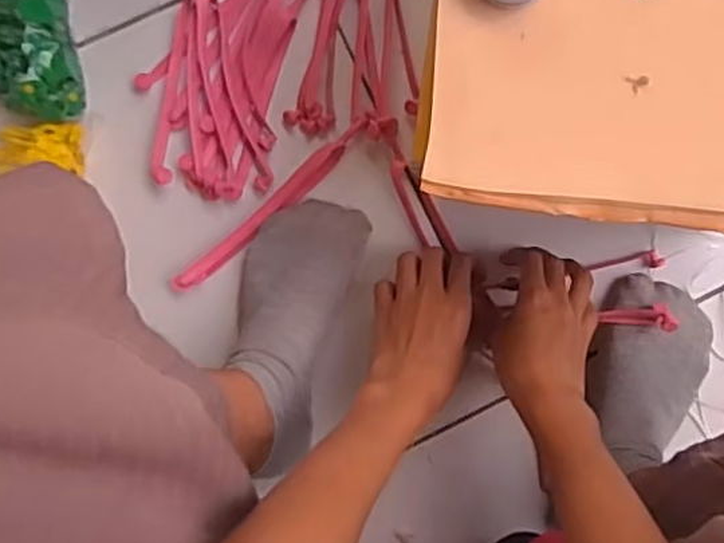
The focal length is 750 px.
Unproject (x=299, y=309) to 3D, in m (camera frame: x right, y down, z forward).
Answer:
(-0.041, 0.023, 0.560)

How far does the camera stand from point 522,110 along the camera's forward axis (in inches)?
13.69

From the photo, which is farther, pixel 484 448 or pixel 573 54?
pixel 484 448

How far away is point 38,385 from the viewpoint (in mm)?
291

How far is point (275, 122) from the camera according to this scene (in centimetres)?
60.1

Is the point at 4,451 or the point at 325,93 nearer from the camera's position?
the point at 4,451

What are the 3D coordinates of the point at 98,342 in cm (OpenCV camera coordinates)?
(-9.6, 2.3, 30.8)

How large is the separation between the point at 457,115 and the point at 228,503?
221 mm

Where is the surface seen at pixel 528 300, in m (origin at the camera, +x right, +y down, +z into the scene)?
(0.114, 0.018, 0.502)

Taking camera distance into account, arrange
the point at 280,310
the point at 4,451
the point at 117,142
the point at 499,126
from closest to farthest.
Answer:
the point at 4,451, the point at 499,126, the point at 280,310, the point at 117,142

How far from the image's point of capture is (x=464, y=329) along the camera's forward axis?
52.8cm

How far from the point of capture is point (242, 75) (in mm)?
596

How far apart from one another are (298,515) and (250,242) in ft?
0.875

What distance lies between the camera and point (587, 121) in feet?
1.123

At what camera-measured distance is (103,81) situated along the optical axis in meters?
0.612

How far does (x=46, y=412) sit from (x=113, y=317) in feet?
0.525

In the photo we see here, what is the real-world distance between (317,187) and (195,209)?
9.5cm

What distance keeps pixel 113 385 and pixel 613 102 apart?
24.5cm

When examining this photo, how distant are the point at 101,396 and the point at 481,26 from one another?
0.225 meters

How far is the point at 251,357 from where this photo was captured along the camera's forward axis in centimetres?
54.3

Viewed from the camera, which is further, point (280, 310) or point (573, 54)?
point (280, 310)

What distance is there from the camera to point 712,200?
334 millimetres

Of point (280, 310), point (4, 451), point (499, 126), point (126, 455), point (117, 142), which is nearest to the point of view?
point (4, 451)
